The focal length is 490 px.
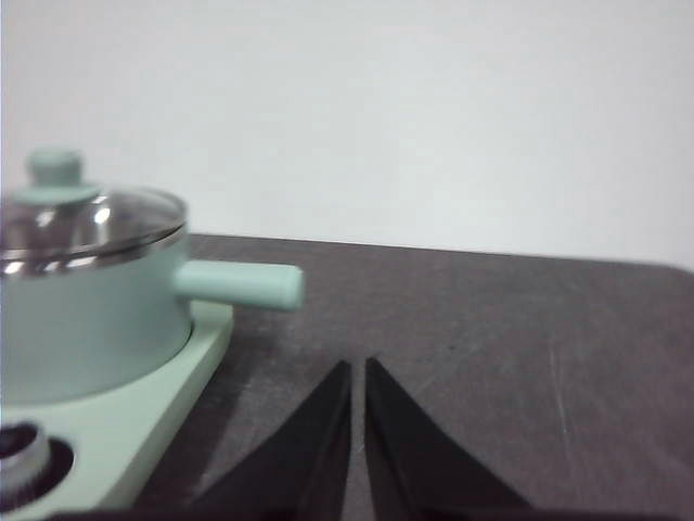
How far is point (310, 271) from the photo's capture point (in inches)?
25.09

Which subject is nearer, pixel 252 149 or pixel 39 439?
pixel 39 439

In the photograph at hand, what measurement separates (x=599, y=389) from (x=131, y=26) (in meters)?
0.71

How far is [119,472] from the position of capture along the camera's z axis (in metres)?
0.24

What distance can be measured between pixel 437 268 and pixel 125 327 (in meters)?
0.45

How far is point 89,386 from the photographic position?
0.958 ft

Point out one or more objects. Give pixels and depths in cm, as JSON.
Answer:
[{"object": "steamer handle", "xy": [239, 284], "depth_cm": 31.7}]

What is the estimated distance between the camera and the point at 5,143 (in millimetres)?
737

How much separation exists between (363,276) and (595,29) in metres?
0.43

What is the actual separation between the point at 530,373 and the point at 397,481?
39.5 centimetres

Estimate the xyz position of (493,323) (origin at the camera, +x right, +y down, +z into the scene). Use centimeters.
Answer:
(14.8, 7.0, 52.5)

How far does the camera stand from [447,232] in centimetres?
73.5

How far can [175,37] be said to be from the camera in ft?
2.18

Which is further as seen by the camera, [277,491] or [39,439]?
[39,439]

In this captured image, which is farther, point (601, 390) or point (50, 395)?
point (601, 390)

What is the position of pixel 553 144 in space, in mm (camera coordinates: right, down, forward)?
(274, -158, 680)

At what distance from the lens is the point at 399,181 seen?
71.4cm

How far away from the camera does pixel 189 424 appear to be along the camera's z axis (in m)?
0.35
